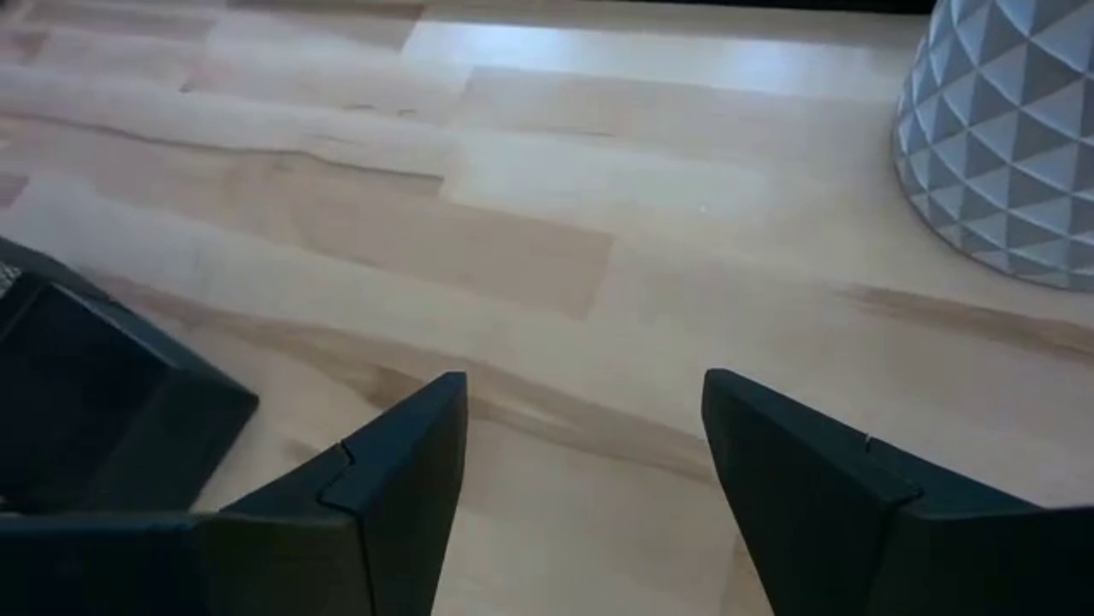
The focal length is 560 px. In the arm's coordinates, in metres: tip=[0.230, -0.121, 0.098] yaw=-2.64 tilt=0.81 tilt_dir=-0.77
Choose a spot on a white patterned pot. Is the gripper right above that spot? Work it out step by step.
White patterned pot: pixel (1009, 137)
Spot straight below the gripper: (662, 472)
Error right in the image ≈ 0.113 m
Error up in the image ≈ 0.084 m
Image right, in the arm's axes = (cos(yaw), sin(yaw)) = (cos(-2.64), sin(-2.64)) = (-0.877, -0.481)
Image up, in the arm's axes = (-sin(yaw), cos(yaw)) = (0.481, -0.877)
Move = error right × image right + error up × image up = 0.113 × (-0.877, -0.481) + 0.084 × (0.481, -0.877) = (-0.059, -0.128) m
Goal = tip + move = (0.230, -0.121) + (-0.059, -0.128) = (0.171, -0.249) m
Length of the move = √((-0.059)² + (-0.128)²) = 0.141 m
Lined up (within 0.02 m)? 0.141 ≥ 0.02, so no
